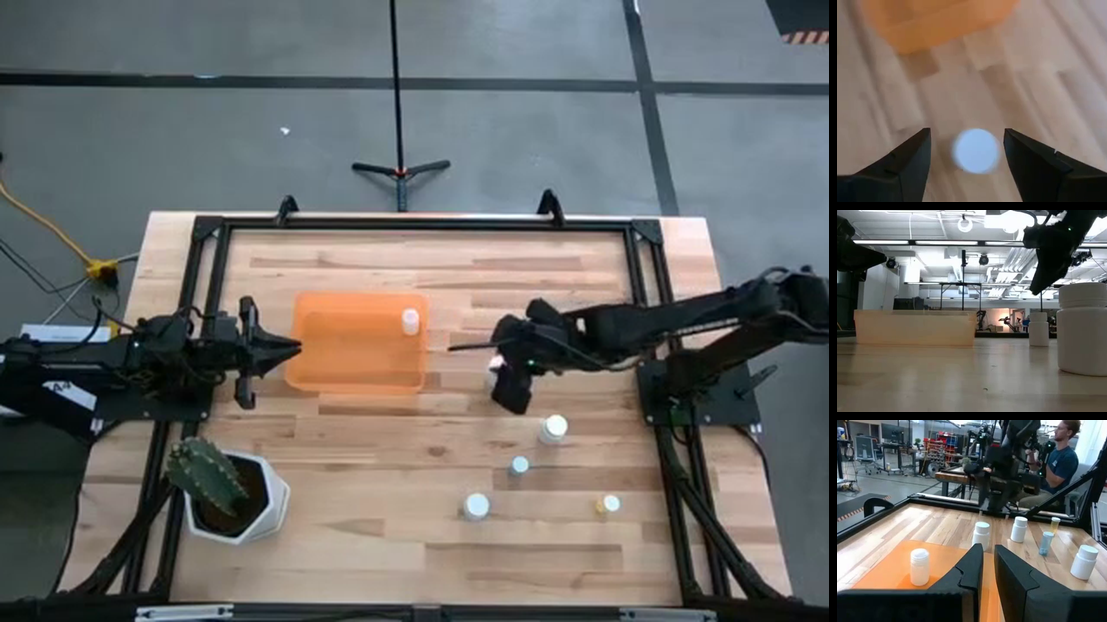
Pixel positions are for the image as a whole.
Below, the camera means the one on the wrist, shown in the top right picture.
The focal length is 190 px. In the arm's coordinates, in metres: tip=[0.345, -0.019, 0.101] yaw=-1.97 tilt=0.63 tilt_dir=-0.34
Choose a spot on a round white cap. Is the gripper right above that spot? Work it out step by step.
Round white cap: at (976, 150)
Where the gripper would land: (967, 141)
Gap right in the image ≈ 0.007 m
Gap up in the image ≈ -0.007 m
Image right, in the arm's axes = (cos(yaw), sin(yaw)) = (cos(-1.97), sin(-1.97)) = (-0.389, -0.921)
Image up, in the arm's axes = (-sin(yaw), cos(yaw)) = (0.921, -0.389)
Move = gap right × image right + gap up × image up = 0.007 × (-0.389, -0.921) + (-0.007) × (0.921, -0.389) = (-0.009, -0.004) m
New position = tip + move = (0.345, -0.019) + (-0.009, -0.004) = (0.336, -0.023) m
Distance to move = √((-0.009)² + (-0.004)²) = 0.010 m
Lined up (within 0.02 m)? 0.010 < 0.02, so yes
